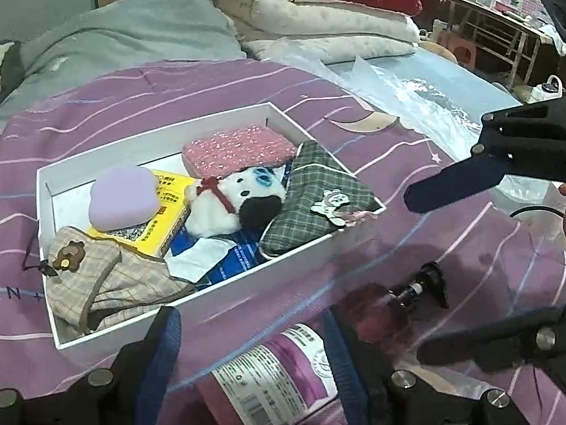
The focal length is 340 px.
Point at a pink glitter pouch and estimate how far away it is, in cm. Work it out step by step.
Pixel: (238, 148)
Edges: (183, 161), (288, 140)
Apparent size = sqrt((288 - 183)^2 + (161 - 140)^2) = 107 px
Physical size ≈ 10.8 cm
Distance from the camera = focal length * physical size / apparent size = 340 * 10.8 / 107 = 34.3 cm
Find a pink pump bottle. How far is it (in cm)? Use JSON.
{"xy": [281, 383], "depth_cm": 15.8}
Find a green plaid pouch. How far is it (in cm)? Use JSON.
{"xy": [314, 198], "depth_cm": 24.2}
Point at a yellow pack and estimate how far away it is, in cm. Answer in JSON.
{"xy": [167, 219], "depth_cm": 26.3}
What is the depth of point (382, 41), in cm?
82.2
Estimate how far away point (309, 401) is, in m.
0.158
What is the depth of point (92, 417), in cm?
6.1
